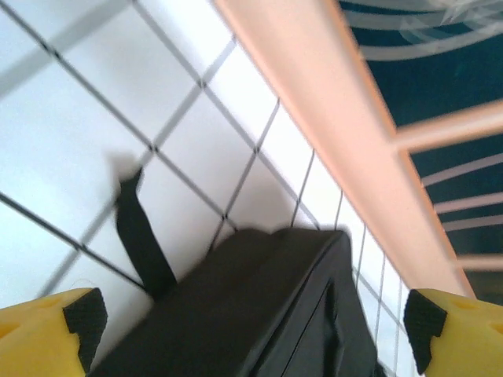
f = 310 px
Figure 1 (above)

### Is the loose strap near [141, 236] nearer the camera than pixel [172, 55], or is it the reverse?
The loose strap near [141, 236].

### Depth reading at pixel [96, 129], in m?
0.235 metres.

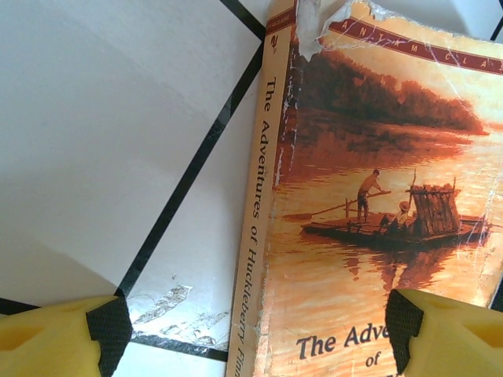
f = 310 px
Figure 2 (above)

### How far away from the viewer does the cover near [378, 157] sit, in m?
0.098 metres.

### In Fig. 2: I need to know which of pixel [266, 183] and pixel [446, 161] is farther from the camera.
Pixel [446, 161].

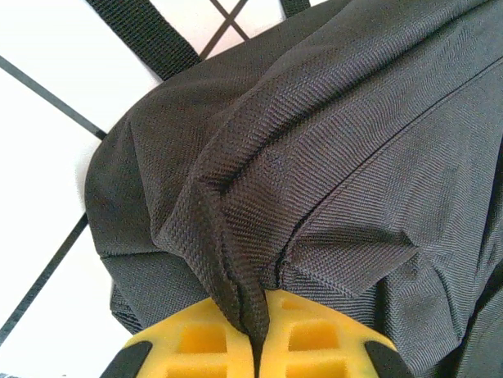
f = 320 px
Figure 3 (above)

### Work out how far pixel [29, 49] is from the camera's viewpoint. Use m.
0.128 metres.

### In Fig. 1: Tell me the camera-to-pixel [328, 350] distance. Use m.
0.239 metres.

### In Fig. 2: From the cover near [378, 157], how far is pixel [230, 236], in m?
0.053 metres.

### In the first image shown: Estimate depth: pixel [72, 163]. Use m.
0.218 metres.

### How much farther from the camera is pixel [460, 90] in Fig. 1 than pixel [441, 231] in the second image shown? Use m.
0.255 metres.

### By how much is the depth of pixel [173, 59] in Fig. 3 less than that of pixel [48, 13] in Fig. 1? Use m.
0.058 metres.

